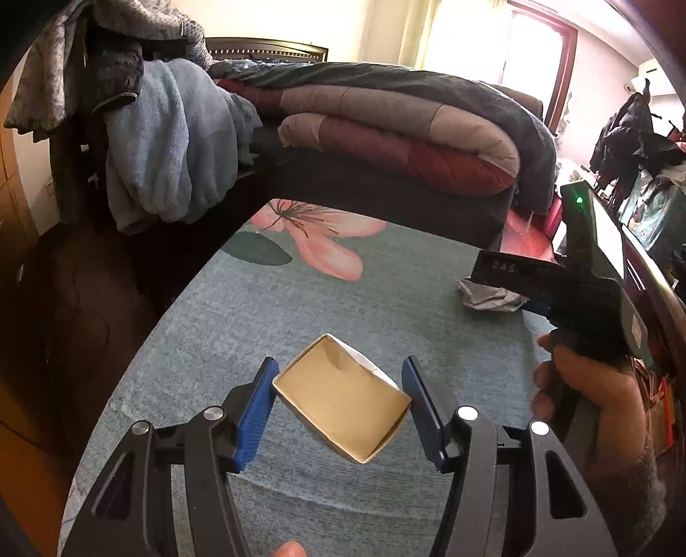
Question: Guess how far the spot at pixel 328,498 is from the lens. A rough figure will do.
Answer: Roughly 12 centimetres.

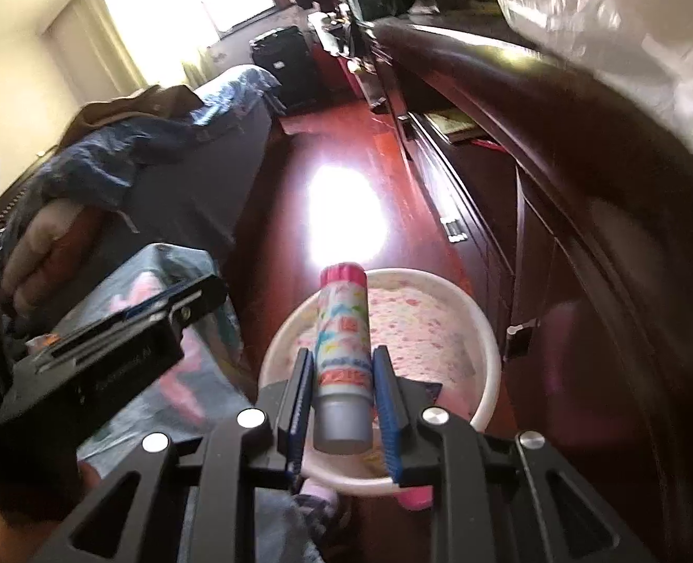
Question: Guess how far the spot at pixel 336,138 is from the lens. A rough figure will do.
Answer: Roughly 174 centimetres.

